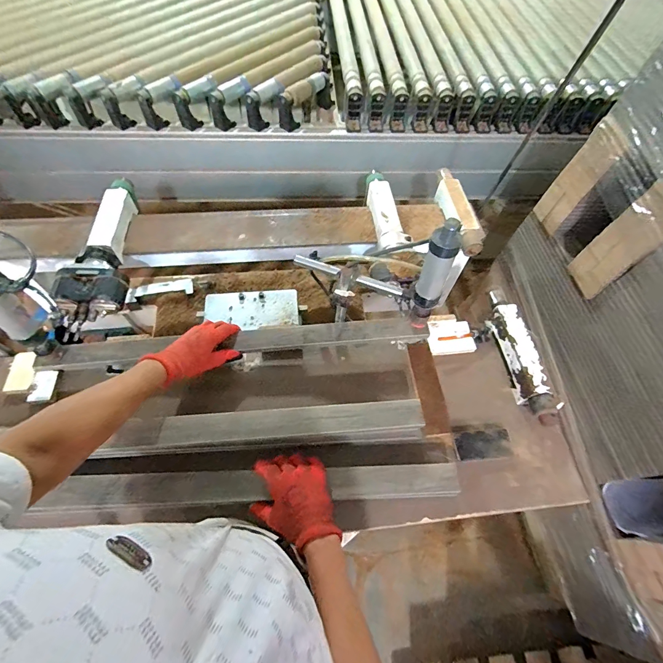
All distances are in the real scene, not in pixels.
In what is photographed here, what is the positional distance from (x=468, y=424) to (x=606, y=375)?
0.622 meters

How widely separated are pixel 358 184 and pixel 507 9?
4.003 feet

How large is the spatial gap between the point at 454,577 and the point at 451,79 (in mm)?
1796

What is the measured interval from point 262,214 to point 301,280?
266 mm

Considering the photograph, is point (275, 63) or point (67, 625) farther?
point (275, 63)

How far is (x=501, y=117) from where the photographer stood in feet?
4.233

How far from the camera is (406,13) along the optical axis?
5.103ft

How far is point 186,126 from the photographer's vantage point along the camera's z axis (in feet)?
3.851

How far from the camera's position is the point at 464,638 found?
1.167m

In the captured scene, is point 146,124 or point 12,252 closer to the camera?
point 12,252

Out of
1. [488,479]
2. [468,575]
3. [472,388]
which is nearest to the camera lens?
[488,479]

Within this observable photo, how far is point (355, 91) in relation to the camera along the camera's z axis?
115.9 cm

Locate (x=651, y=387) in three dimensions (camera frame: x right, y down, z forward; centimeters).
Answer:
(80.7, 14.2, 88.3)

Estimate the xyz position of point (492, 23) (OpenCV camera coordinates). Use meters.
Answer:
(0.726, -1.385, 1.571)

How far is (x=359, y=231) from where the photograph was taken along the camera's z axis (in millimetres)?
960

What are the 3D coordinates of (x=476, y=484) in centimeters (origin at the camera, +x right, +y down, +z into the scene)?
(25.4, 26.8, 61.1)

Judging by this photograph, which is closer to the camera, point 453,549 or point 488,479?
point 488,479

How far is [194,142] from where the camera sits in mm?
1226

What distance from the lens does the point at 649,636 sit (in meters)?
0.862

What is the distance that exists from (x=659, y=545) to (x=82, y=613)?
1.193 meters

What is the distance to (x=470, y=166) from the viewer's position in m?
1.450

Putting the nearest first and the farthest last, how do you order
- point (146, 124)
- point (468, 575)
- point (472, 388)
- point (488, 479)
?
point (488, 479) < point (472, 388) < point (146, 124) < point (468, 575)

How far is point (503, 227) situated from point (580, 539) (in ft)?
4.537
